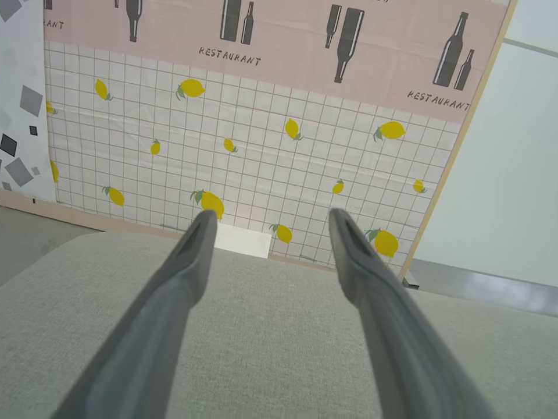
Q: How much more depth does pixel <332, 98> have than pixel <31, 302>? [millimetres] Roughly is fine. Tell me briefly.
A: By about 491 mm.
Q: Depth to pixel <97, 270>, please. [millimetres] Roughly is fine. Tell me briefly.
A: Estimated at 340 mm.
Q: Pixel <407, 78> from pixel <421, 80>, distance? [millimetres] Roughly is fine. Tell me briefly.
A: 36 mm or so.
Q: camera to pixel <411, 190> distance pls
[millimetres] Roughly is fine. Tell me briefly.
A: Close to 853 mm.
